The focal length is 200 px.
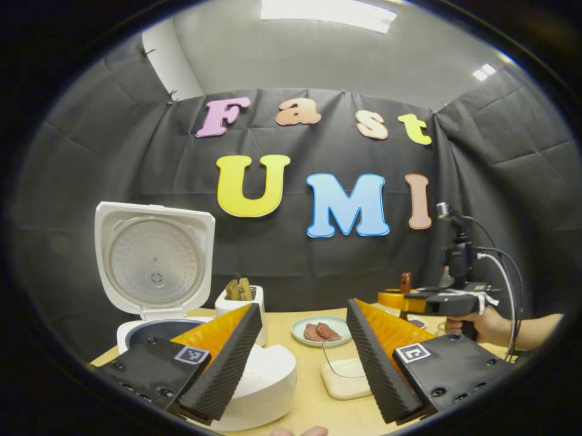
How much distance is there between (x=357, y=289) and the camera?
0.789 meters

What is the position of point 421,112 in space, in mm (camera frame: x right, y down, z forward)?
(889, -851, 927)

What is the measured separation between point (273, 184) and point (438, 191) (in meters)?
0.878

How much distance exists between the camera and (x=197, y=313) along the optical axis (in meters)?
0.677

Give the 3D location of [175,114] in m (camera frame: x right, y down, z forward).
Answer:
(-0.747, -0.756, 0.906)

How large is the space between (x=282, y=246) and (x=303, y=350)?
478 millimetres

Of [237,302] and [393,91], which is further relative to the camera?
[393,91]

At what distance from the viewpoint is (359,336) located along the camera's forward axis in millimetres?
96

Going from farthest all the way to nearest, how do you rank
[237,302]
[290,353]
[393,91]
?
[393,91] → [237,302] → [290,353]

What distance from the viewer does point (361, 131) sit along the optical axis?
2.879ft

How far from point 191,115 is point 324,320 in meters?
1.395

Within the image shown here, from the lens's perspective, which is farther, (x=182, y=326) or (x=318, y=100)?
(x=318, y=100)

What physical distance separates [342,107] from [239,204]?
2.772ft

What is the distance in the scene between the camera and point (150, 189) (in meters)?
0.797

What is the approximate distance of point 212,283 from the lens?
764 mm

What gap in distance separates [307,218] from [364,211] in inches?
10.15

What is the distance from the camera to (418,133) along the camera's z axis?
0.884 meters

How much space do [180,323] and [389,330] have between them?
1.348ft

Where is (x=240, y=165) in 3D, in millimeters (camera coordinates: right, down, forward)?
(-231, -273, 840)

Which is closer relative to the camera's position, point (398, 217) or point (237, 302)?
point (237, 302)

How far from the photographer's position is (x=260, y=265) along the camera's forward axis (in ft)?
2.582

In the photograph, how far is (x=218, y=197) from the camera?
81.1 cm

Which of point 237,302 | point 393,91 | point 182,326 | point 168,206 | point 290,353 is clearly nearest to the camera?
point 290,353
